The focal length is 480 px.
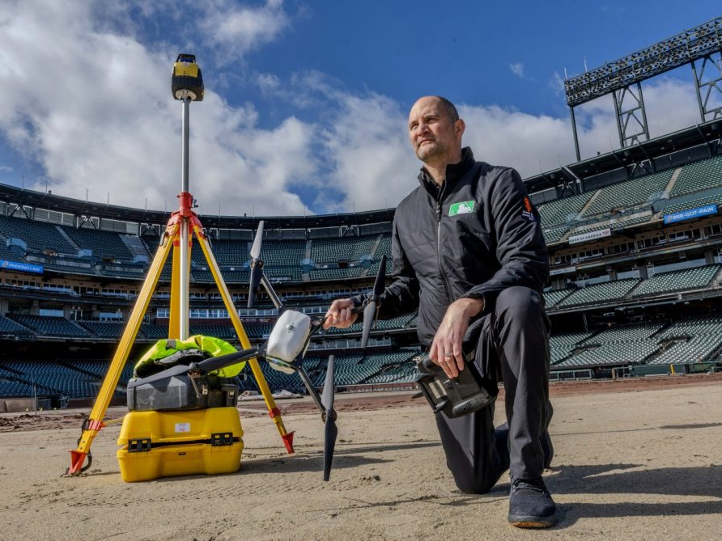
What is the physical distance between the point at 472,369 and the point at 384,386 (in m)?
33.1

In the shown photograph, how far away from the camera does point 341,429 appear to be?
9.27 metres

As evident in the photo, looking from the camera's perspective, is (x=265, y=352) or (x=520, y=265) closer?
(x=520, y=265)

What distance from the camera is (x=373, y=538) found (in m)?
2.05

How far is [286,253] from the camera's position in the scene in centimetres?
5341

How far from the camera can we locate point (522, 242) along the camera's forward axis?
2.52 meters

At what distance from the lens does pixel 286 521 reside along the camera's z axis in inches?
96.7

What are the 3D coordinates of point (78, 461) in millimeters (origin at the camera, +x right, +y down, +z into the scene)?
(-2767, 1867, 4695)

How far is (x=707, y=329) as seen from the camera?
29.0 m

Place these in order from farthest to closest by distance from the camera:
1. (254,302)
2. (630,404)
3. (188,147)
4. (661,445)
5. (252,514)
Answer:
(630,404), (188,147), (661,445), (254,302), (252,514)

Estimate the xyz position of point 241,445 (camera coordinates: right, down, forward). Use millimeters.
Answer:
(-1120, 1647, 4504)

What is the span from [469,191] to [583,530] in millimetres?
1839

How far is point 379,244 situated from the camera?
52.3 metres

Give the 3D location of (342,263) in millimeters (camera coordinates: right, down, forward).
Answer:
(-1957, -792, 51468)

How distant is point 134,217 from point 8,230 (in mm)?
11174

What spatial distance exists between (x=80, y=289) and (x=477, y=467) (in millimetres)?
48880

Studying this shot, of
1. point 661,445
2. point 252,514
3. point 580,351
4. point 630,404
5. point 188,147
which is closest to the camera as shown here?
point 252,514

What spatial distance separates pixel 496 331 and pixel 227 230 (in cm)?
5538

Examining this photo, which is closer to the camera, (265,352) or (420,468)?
(265,352)

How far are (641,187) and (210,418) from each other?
1746 inches

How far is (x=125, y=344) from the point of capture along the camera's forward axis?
5051mm

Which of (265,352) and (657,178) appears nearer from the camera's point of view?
(265,352)

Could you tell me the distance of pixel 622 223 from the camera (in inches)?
1414
